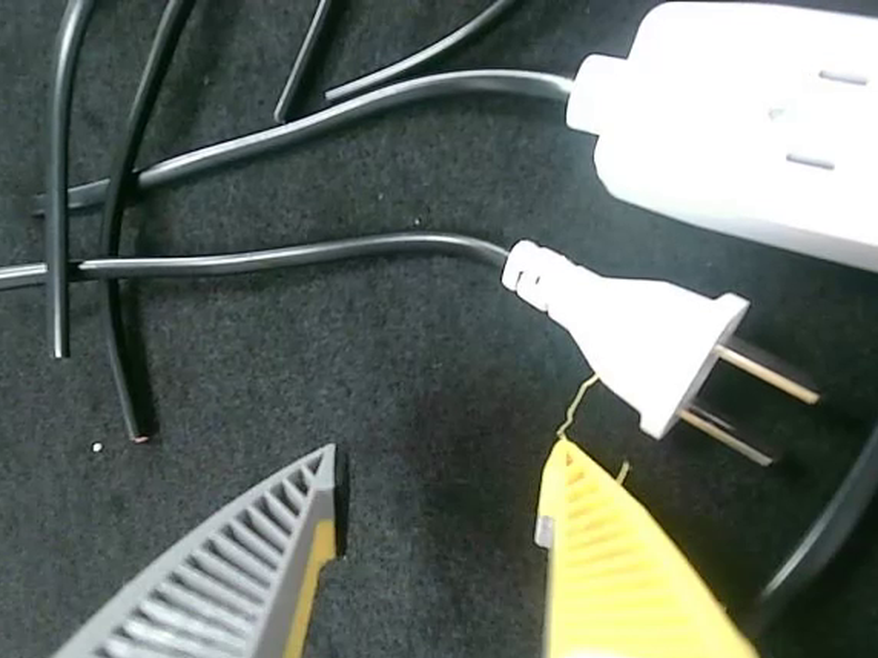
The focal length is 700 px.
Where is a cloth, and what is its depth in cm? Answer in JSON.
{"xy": [364, 353], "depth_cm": 14.2}
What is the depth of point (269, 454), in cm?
14.9
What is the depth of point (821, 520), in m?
0.107
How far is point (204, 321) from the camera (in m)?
0.155
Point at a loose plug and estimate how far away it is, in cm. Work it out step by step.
Position in the image: (637, 325)
Edge pixels: (639, 419), (674, 284)
Apparent span = √((674 − 639)² + (419 − 284)²) = 139 px
Physical span ≈ 2.2 cm
Depth = focal length × physical span ÷ apparent span = 700 × 2.2 ÷ 139 = 11.1 cm
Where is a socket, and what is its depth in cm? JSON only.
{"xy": [739, 115], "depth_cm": 10.3}
